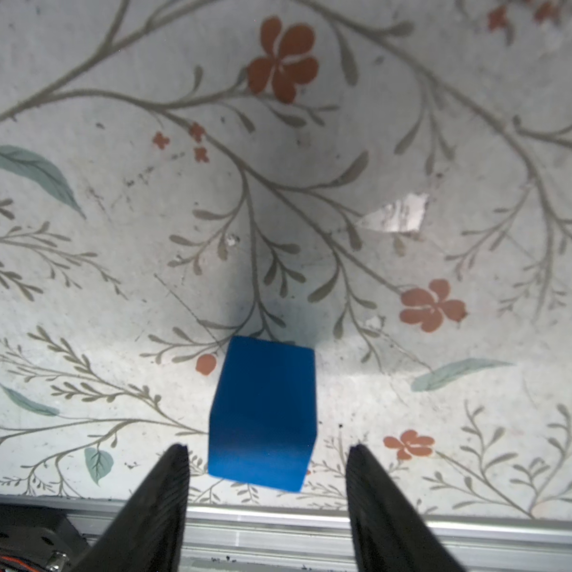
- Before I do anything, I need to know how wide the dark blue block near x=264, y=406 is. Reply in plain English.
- Side to side, the width of the dark blue block near x=264, y=406 is about 2.9 centimetres.
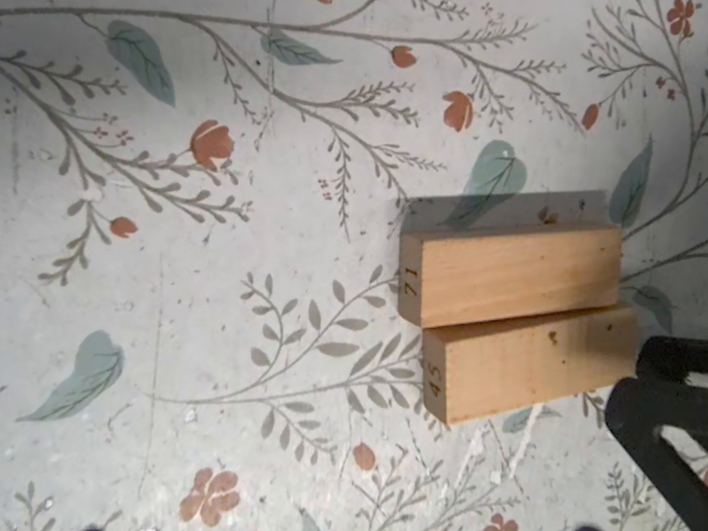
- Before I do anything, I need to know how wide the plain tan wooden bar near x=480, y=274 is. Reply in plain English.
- Side to side, the width of the plain tan wooden bar near x=480, y=274 is about 2.5 centimetres.
